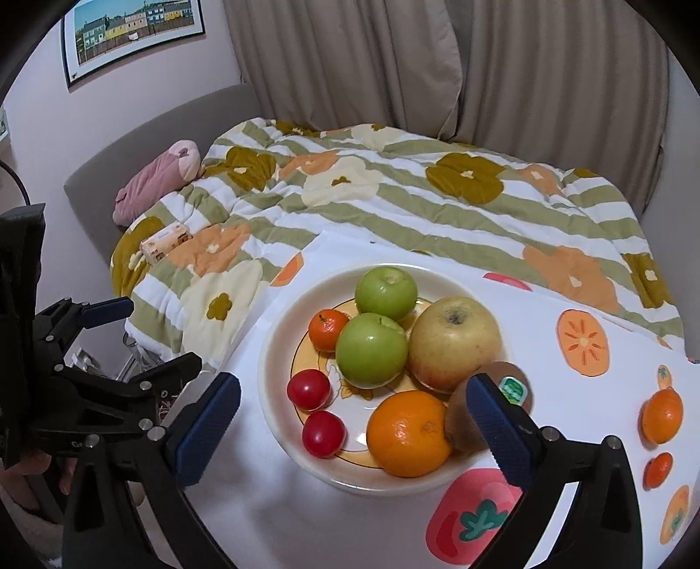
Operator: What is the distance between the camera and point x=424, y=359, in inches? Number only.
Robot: 6.8
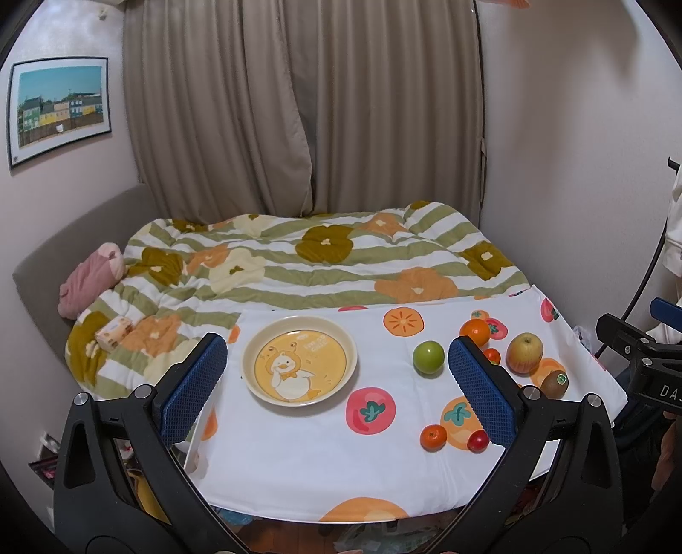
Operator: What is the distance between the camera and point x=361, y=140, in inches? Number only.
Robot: 51.8
